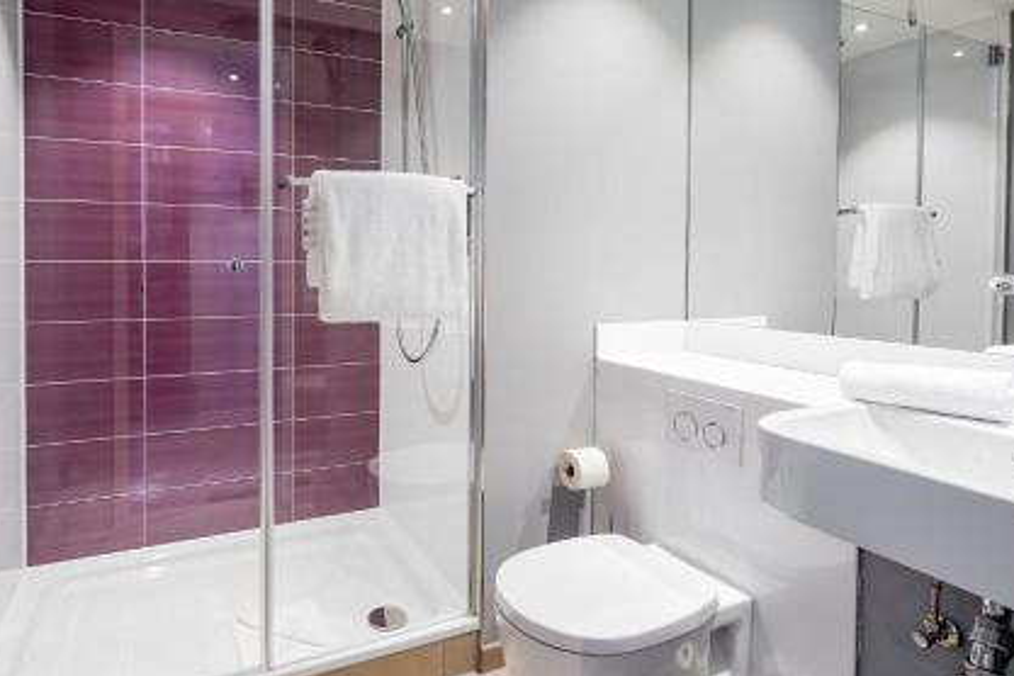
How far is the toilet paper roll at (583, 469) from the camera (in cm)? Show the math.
Opposite edges: (555, 470), (611, 470)
Actual size ~ 15.2 cm
Apparent size = 611 - 555 = 56 px
Focal length ~ 750 px
Depth = focal length * actual size / apparent size = 750 * 15.2 / 56 = 203.6 cm
